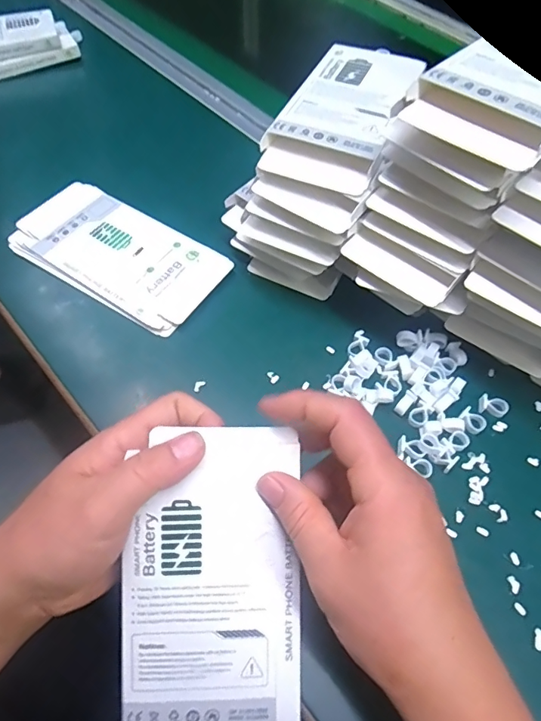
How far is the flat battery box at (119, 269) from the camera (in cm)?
40.3
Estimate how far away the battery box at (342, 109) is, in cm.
33.9
